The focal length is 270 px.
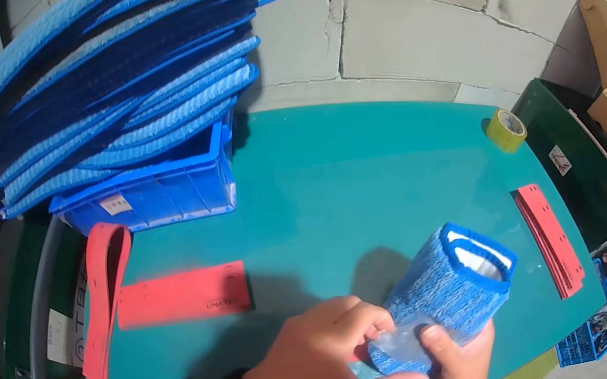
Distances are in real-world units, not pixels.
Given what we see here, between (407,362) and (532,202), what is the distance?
1.323ft

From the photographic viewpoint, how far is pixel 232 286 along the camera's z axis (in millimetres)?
329

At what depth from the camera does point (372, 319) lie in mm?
173

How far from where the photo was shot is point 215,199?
1.304 feet

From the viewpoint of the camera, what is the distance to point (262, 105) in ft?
1.844

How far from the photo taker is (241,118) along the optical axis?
549mm

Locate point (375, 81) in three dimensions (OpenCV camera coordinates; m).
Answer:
(0.150, -0.242, 0.547)

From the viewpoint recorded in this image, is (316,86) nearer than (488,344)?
No

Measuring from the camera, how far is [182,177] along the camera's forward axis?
34.1cm

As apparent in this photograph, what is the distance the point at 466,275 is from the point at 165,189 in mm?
379

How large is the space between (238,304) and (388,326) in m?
0.202

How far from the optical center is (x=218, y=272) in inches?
13.43

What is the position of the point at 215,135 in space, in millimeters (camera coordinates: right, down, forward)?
(-118, -73, 342)

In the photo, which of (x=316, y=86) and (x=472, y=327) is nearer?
(x=472, y=327)

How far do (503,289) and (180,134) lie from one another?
16.77 inches

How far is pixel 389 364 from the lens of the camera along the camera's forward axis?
209 mm

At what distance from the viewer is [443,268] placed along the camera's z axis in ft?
0.552

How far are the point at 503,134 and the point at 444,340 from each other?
50.7 centimetres

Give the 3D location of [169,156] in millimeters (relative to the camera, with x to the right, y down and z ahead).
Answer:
(-234, -62, 424)

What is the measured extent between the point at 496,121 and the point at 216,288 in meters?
0.638
